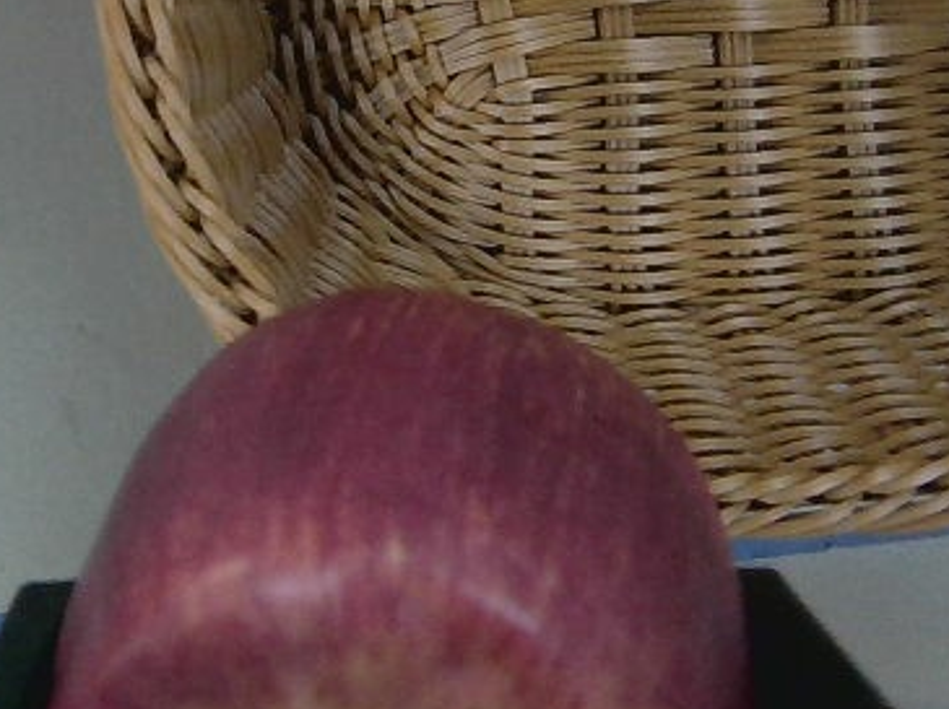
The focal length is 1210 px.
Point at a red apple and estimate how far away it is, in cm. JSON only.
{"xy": [409, 564], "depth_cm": 11.0}
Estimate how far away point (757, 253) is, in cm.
31.7
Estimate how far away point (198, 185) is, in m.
0.25
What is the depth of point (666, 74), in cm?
31.4
